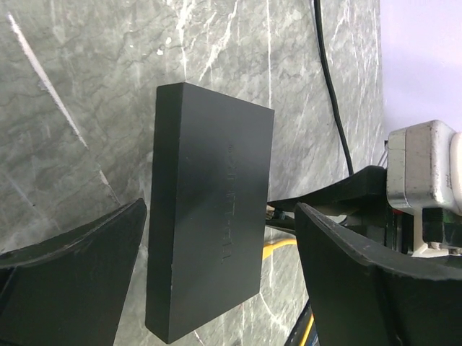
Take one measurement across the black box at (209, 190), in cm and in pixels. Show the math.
True size ≈ 15.7 cm
Edges: (201, 325), (216, 92)
Size in pixels = √((216 - 201)² + (325 - 92)²) = 233 px
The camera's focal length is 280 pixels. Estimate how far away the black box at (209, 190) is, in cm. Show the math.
Distance from the camera = focal length · true size / size in pixels = 280 · 15.7 / 233 = 18.9 cm
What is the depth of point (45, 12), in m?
0.127
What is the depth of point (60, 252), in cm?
8.0
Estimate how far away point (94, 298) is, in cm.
9.7
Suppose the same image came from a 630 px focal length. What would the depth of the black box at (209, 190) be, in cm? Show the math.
Distance from the camera = focal length · true size / size in pixels = 630 · 15.7 / 233 = 42.5 cm
